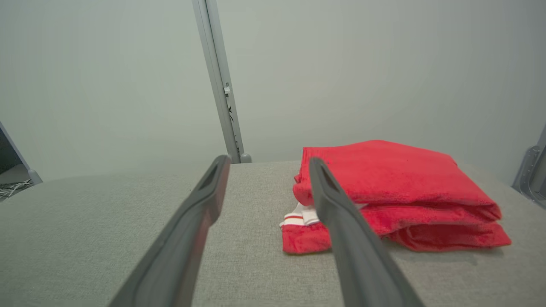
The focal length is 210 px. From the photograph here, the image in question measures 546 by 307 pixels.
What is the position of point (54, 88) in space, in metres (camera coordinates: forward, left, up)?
(0.752, 0.813, 0.238)

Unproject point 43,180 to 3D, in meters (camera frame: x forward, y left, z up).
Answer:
(0.980, 1.118, -0.141)

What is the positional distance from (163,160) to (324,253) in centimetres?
79.2

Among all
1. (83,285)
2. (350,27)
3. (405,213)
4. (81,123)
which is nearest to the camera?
(405,213)

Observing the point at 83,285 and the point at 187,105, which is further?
the point at 187,105

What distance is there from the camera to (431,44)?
1.859 feet

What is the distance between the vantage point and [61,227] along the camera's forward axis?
0.33 metres

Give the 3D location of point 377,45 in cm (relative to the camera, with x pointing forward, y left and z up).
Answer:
(58.7, -30.0, 30.0)

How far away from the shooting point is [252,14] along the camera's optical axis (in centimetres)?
59.1

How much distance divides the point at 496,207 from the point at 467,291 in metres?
0.08

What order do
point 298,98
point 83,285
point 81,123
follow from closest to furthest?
1. point 83,285
2. point 298,98
3. point 81,123

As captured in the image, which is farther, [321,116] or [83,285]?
[321,116]

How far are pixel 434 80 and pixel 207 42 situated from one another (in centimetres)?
68.5

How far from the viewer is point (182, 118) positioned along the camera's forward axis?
75.4 centimetres

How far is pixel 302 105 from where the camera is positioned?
2.257 feet

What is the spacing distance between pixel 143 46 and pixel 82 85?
0.30 metres

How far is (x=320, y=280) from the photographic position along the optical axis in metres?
0.21

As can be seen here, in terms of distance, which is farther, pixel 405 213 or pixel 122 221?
pixel 122 221

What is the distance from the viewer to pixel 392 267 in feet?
0.20

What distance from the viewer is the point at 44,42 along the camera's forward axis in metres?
0.68

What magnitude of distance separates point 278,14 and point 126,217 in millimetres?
606

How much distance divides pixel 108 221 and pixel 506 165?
1130mm

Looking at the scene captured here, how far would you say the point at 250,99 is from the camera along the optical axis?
0.70m
